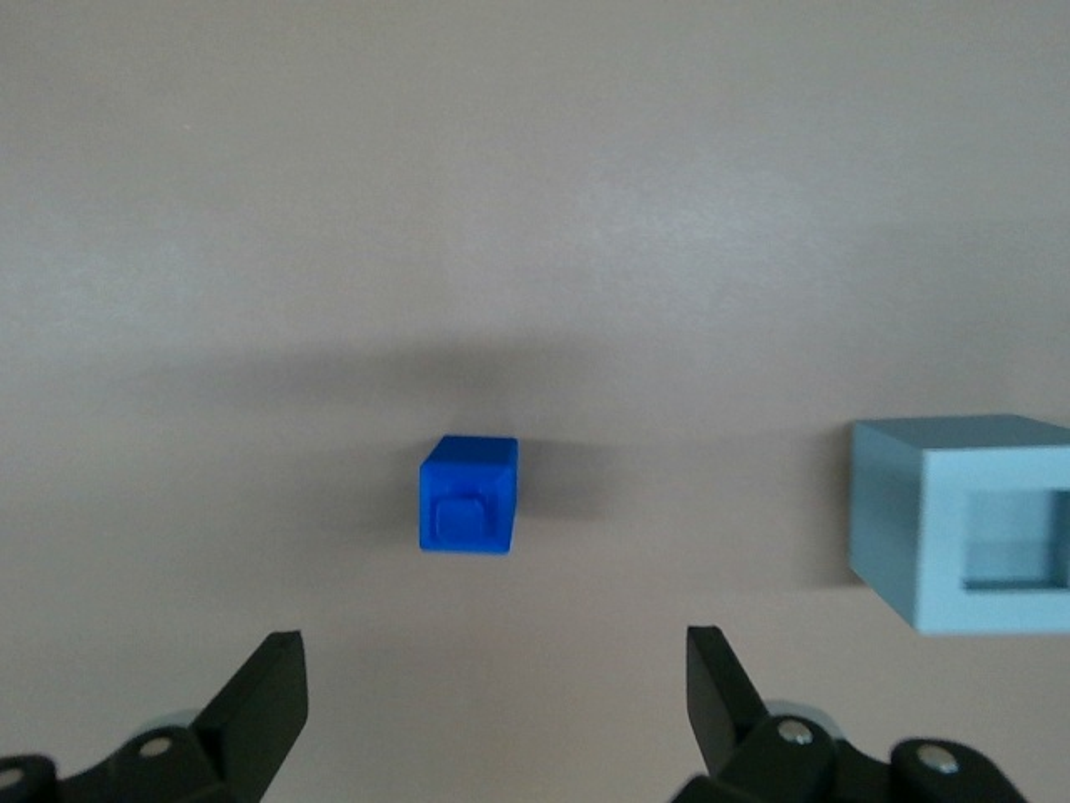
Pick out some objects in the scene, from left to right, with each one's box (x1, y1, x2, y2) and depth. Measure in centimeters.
blue cube: [420, 435, 518, 554], 31.2 cm
light blue box: [849, 415, 1070, 634], 30.0 cm

